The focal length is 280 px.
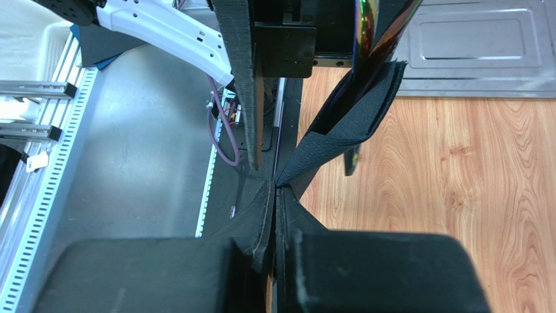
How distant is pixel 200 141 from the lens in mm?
570

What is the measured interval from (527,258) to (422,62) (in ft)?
1.213

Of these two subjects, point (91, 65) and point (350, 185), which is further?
point (91, 65)

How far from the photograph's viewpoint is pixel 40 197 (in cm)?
59.5

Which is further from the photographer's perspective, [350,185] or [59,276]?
[350,185]

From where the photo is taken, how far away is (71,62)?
70.3 centimetres

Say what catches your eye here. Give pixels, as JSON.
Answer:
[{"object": "utensil", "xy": [369, 29]}]

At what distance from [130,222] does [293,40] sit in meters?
0.507

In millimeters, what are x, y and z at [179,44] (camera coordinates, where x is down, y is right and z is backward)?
(-154, -133, -391)

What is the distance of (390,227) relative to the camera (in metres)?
0.465

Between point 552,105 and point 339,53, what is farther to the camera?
point 552,105

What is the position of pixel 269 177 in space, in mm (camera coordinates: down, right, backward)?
(42, -10, -525)

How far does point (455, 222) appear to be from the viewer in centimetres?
45.1

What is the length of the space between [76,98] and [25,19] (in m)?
0.708

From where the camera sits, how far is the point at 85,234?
55.3 centimetres

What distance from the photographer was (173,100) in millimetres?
614

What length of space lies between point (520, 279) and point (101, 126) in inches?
32.33

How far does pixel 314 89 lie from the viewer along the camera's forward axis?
567mm
